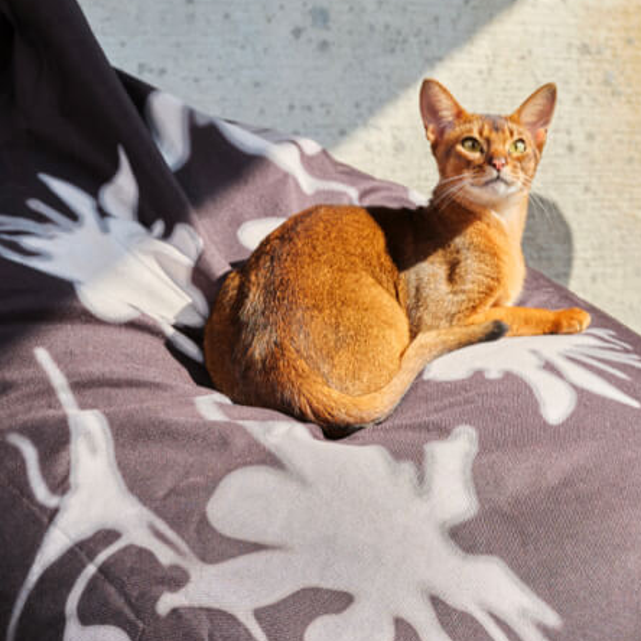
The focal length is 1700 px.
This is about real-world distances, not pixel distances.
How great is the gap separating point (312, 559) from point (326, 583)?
4cm

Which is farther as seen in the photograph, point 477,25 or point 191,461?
point 477,25

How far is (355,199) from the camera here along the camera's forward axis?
2.64m

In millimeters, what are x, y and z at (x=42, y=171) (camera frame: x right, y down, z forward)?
(-380, -204, 2361)

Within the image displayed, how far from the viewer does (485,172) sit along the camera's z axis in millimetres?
2403

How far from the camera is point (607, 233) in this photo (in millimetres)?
3558

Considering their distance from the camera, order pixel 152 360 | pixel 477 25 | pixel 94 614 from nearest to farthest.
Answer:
1. pixel 94 614
2. pixel 152 360
3. pixel 477 25

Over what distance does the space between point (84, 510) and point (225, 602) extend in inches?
8.9

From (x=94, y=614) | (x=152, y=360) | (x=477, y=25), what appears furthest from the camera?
(x=477, y=25)

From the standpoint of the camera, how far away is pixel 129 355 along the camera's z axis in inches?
85.1

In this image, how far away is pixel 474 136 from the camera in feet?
8.00

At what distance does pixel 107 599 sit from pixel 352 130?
69.5 inches

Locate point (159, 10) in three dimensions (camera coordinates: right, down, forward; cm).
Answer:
(-31, -59, 331)

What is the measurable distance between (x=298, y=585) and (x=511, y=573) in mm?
240

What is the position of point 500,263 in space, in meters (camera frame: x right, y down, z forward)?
(0.26, -0.08, 2.43)

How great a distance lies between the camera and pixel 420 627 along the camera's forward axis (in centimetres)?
179

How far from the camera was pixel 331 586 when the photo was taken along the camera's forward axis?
5.99 feet

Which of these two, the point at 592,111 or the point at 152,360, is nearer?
the point at 152,360

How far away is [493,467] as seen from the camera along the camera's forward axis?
6.54 feet

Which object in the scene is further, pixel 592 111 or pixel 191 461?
pixel 592 111

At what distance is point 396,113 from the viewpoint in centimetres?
344

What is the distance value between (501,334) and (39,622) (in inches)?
31.7

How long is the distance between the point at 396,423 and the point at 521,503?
0.75ft
